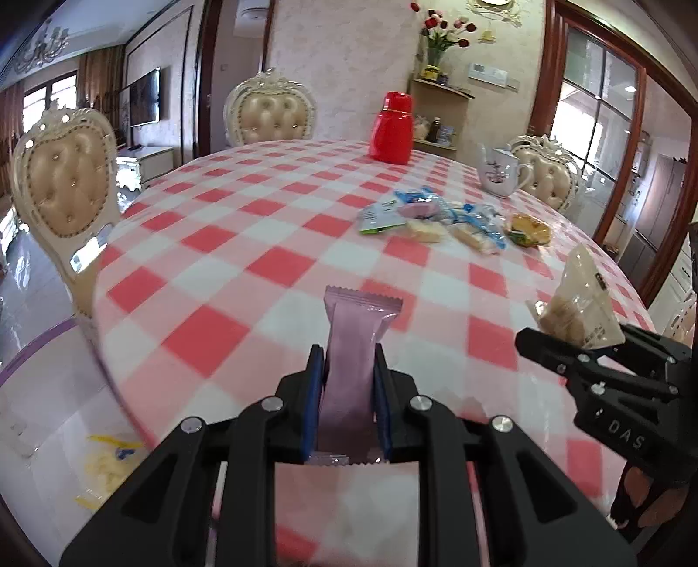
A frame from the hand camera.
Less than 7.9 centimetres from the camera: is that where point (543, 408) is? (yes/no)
no
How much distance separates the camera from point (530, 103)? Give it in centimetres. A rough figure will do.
Looks like 106 centimetres.
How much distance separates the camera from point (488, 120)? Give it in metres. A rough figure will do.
Looks like 1.26 metres.
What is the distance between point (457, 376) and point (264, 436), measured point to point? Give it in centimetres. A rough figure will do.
About 17 centimetres.
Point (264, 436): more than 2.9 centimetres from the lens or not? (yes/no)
yes
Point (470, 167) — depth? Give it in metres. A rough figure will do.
Around 1.03 metres.
